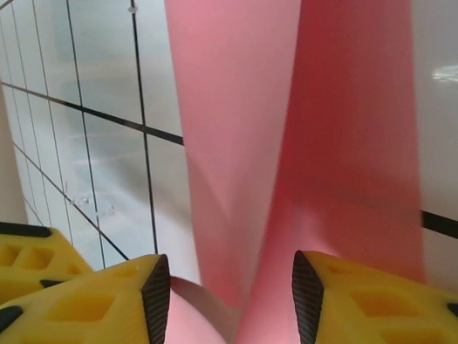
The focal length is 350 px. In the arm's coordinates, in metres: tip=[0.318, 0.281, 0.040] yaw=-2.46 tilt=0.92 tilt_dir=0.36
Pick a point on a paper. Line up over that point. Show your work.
Paper: pixel (242, 105)
Where the gripper would land: (297, 239)
Error right in the picture ≈ -0.023 m
Error up in the picture ≈ 0.042 m
Picture right, in the arm's axes = (cos(yaw), sin(yaw)) = (cos(-2.46), sin(-2.46)) = (-0.777, -0.630)
Picture up, in the arm's axes = (-sin(yaw), cos(yaw)) = (0.630, -0.777)
Move = error right × picture right + error up × picture up = -0.023 × (-0.777, -0.630) + 0.042 × (0.630, -0.777) = (0.044, -0.018) m
Goal = tip + move = (0.318, 0.281) + (0.044, -0.018) = (0.362, 0.263) m
Distance to move = √(0.044² + (-0.018)²) = 0.048 m
Lined up to begin with (within 0.02 m)? 0.048 ≥ 0.02, so no
